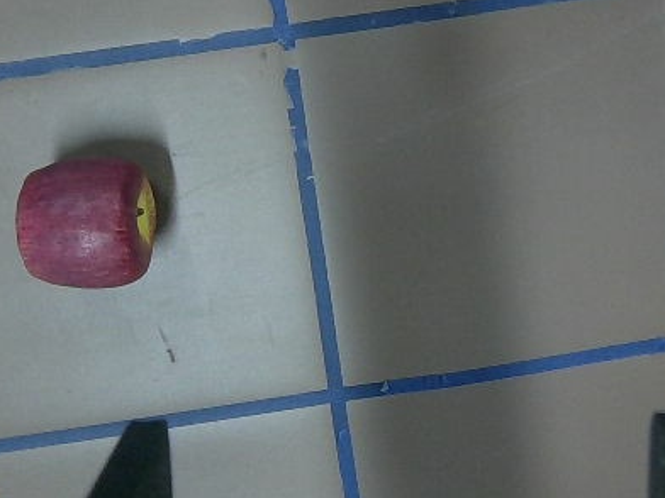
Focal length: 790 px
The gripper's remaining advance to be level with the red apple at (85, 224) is 10.3 inches.
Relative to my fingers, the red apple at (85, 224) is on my left.
